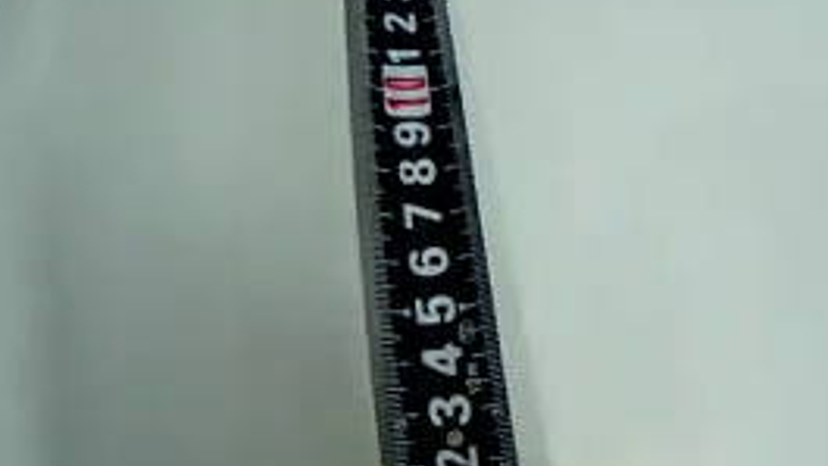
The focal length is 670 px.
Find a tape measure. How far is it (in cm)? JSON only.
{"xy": [435, 342], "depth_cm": 12.2}
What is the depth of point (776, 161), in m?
0.14
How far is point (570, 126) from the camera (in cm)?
15.2
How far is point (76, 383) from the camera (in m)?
0.14
